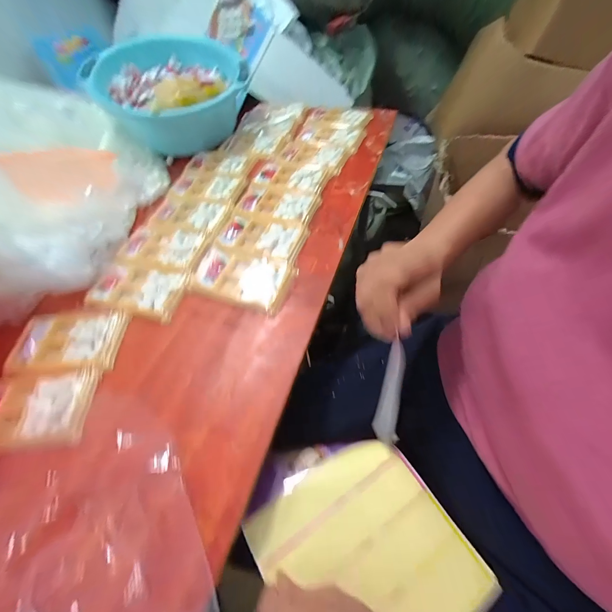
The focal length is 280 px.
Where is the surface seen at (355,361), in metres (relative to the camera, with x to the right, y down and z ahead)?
(0.071, 0.080, 0.395)

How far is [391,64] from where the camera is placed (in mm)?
1000

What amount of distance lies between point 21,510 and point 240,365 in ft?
0.737

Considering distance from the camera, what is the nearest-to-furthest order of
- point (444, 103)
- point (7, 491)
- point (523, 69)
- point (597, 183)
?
point (597, 183), point (7, 491), point (523, 69), point (444, 103)

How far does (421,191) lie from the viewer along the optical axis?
3.519ft

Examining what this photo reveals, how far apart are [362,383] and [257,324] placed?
0.161 meters

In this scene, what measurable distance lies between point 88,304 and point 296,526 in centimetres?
37.7

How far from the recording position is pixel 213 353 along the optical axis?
336mm

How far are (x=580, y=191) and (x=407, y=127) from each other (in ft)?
4.000

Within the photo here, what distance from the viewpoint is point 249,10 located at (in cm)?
65.6

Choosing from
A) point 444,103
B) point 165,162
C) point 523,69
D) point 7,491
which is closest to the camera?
point 7,491

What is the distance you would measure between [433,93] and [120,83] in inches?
41.32

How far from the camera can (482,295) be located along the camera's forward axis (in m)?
0.254

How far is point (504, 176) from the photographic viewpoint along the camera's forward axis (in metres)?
0.328

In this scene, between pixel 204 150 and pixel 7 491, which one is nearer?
pixel 7 491

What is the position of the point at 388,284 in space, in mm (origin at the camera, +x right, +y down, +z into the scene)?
(63, -16, 211)

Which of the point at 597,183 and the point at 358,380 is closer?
the point at 597,183

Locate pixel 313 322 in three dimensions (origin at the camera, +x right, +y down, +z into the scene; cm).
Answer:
(0.9, 2.1, 34.9)

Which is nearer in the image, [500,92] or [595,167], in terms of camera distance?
[595,167]

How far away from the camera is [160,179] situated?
0.526 metres

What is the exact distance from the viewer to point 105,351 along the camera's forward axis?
0.340m

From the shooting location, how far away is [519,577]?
24.3cm

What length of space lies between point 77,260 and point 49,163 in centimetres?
18.1
